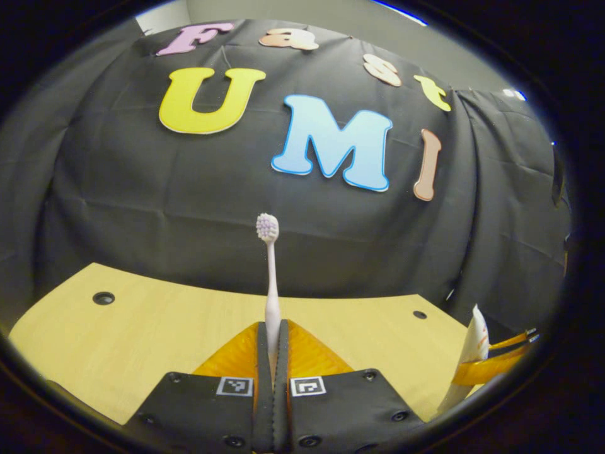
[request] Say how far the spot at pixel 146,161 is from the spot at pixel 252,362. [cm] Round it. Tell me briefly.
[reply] The distance from the spot at pixel 146,161 to the spot at pixel 252,362 is 68 cm.
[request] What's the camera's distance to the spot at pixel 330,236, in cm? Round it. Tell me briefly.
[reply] The spot at pixel 330,236 has a depth from the camera of 66 cm.
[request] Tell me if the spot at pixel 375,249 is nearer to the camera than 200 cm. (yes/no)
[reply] Yes
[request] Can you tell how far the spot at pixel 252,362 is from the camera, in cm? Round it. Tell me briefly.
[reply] From where the picture was taken, the spot at pixel 252,362 is about 7 cm away.
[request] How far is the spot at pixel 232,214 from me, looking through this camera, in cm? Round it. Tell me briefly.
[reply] The spot at pixel 232,214 is at a depth of 57 cm.
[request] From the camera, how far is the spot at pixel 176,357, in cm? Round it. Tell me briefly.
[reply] In this image, the depth of the spot at pixel 176,357 is roughly 22 cm.
